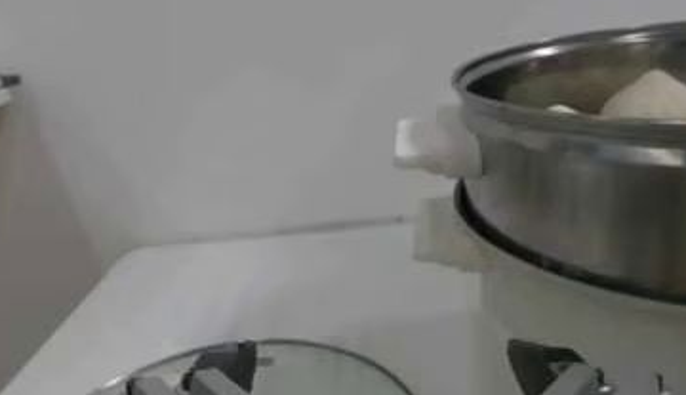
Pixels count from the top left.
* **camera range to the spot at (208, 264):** 70.9 cm
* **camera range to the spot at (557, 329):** 29.7 cm
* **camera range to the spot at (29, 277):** 82.2 cm
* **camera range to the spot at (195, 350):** 54.1 cm
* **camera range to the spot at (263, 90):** 71.1 cm
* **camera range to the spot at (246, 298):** 62.1 cm
